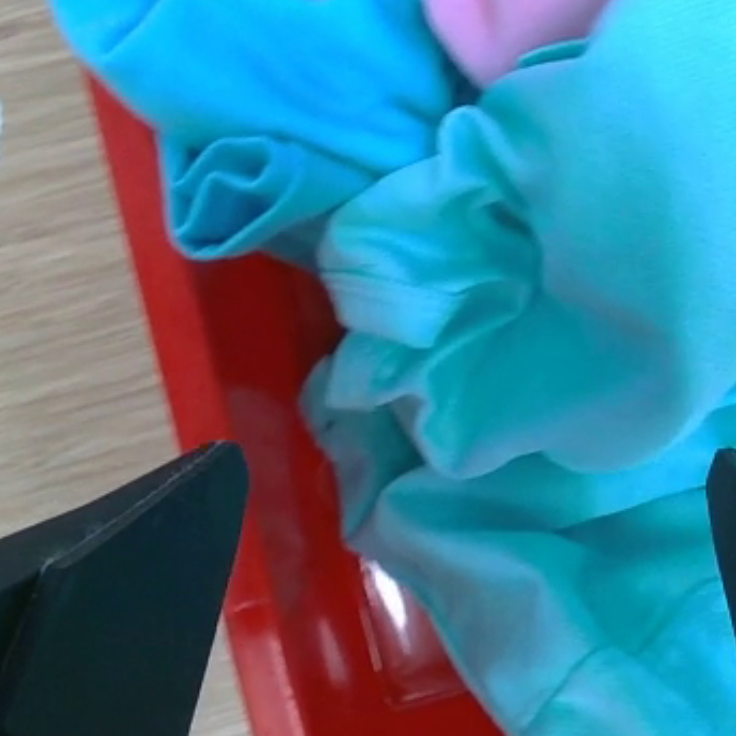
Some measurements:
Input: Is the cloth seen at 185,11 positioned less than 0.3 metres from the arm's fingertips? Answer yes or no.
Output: yes
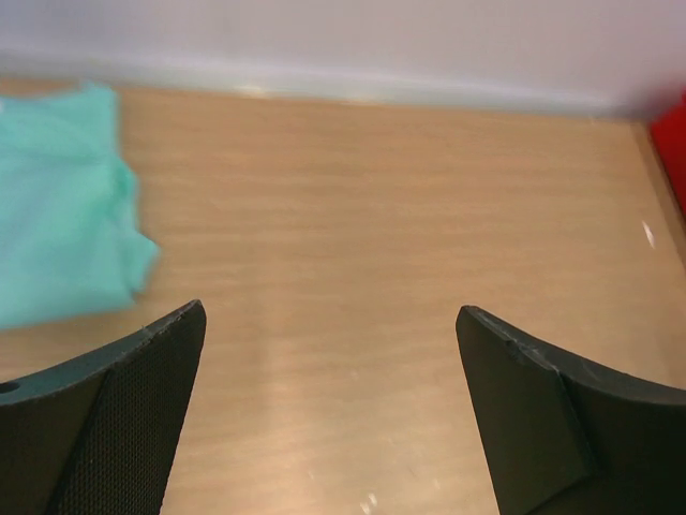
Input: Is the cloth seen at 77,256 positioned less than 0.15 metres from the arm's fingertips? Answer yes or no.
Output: no
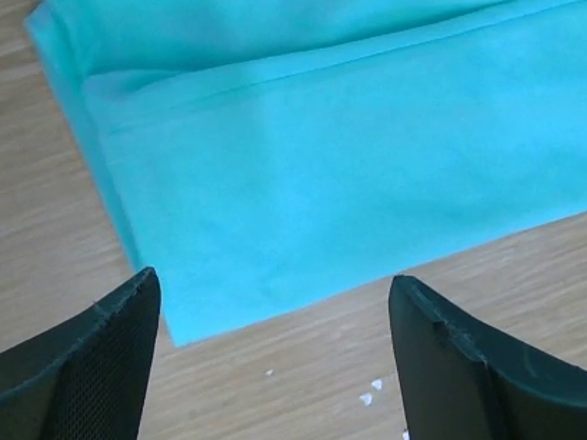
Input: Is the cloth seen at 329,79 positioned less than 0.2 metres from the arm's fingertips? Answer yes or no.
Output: yes
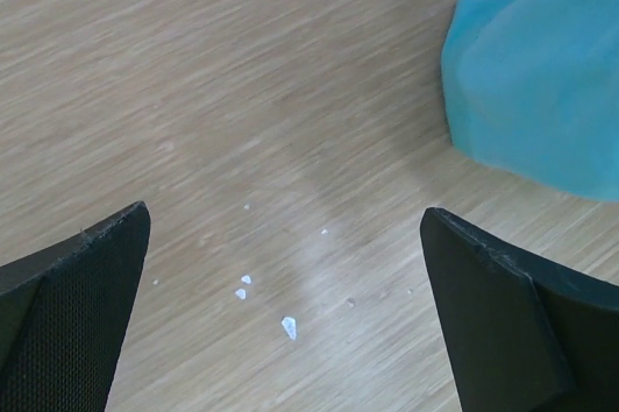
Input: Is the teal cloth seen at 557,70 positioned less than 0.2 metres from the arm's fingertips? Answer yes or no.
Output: yes
